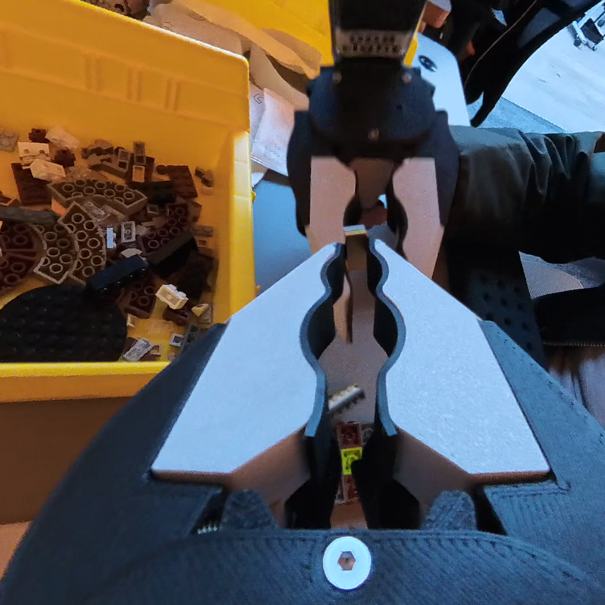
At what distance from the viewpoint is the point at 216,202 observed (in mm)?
333

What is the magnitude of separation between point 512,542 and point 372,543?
1.8 cm

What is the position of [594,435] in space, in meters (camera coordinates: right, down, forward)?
(0.051, 0.023, 0.064)

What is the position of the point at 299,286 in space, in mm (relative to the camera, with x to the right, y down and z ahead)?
(0, -5, 109)

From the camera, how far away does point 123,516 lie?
0.065 m

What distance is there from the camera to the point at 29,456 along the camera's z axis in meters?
0.236

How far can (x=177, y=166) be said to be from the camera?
0.332 m

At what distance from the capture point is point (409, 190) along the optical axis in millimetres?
213

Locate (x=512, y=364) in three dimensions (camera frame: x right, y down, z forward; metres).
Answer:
(0.044, 0.013, 0.079)

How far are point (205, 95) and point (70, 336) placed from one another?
180mm

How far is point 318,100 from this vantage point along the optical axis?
0.223 m

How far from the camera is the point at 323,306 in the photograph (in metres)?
0.104

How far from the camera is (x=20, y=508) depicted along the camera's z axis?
8.90 inches

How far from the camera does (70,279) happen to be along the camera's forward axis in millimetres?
269
